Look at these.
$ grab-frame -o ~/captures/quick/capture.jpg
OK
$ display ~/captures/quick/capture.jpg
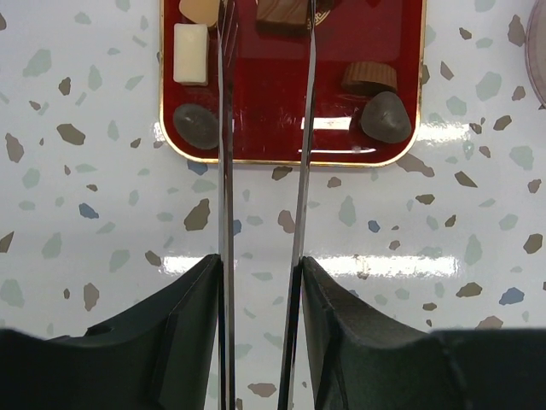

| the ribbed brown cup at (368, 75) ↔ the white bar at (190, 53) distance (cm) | 11 |
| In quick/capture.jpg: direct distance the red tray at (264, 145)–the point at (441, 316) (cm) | 18 |
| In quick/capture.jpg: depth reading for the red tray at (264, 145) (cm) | 23 |
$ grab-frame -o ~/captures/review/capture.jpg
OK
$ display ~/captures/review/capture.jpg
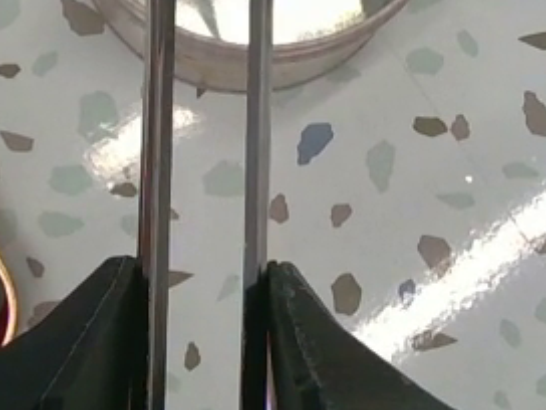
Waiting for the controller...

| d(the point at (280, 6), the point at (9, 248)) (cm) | 14 |
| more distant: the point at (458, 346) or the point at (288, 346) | point at (458, 346) |
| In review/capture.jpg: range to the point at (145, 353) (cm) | 14 |
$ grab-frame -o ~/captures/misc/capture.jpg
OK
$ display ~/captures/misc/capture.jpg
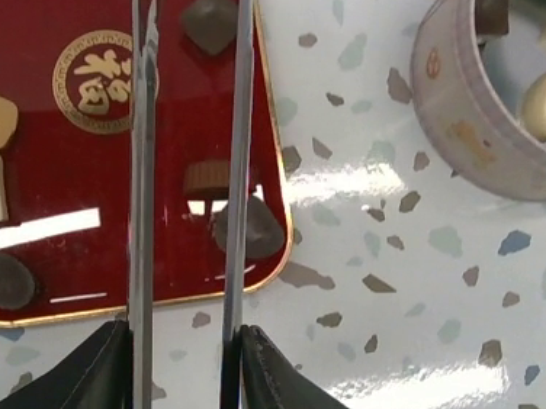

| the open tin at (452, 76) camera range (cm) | 27 |
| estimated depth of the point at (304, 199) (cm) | 30 |
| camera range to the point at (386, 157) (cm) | 31 |
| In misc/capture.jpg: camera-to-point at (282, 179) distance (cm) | 28 |
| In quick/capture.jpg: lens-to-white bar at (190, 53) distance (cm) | 21 |
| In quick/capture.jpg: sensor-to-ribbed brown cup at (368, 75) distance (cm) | 21 |
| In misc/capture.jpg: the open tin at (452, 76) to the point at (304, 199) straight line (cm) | 9 |
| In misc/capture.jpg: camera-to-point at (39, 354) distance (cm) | 27 |
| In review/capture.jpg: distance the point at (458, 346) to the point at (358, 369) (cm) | 23 |
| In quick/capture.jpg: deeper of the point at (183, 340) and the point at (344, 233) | point at (344, 233) |
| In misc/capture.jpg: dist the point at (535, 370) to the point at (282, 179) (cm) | 17 |
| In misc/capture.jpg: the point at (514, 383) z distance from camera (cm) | 30 |
